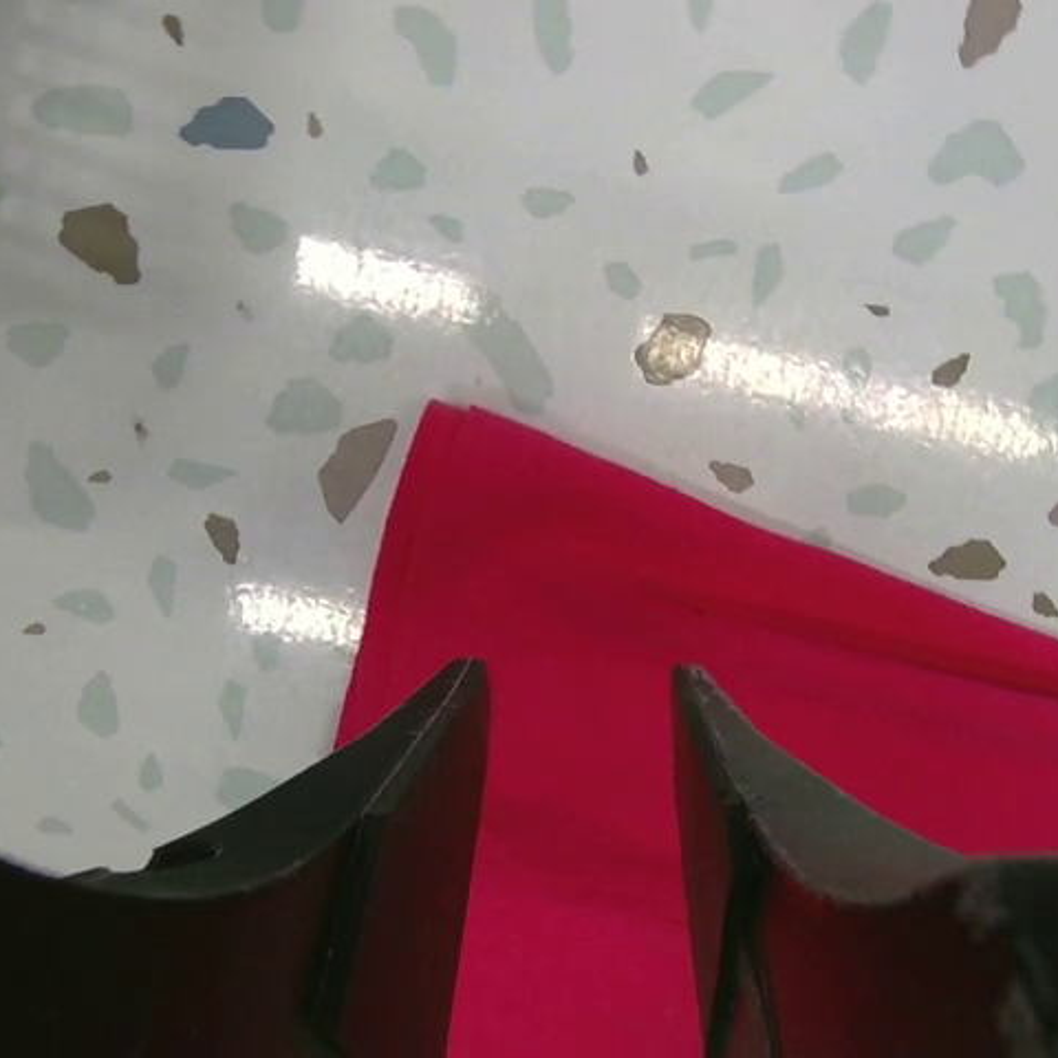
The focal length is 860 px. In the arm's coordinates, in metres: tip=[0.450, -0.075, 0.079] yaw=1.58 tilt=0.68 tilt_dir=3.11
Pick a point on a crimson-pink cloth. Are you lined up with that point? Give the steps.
Crimson-pink cloth: pixel (538, 560)
Spot straight below the gripper: (580, 594)
Gap right in the picture ~ -0.010 m
Gap up in the picture ~ 0.009 m
Picture right, in the arm's axes = (cos(yaw), sin(yaw)) = (cos(1.58), sin(1.58)) = (-0.009, 1.000)
Picture up, in the arm's axes = (-sin(yaw), cos(yaw)) = (-1.000, -0.009)
Move = gap right * picture right + gap up * picture up = -0.010 * (-0.009, 1.000) + 0.009 * (-1.000, -0.009) = (-0.009, -0.010) m
Target = tip + move = (0.450, -0.075) + (-0.009, -0.010) = (0.441, -0.085) m
Length of the move = sqrt((-0.009)**2 + (-0.010)**2) = 0.013 m
Lined up (within 0.02 m)? 0.013 < 0.02, so yes
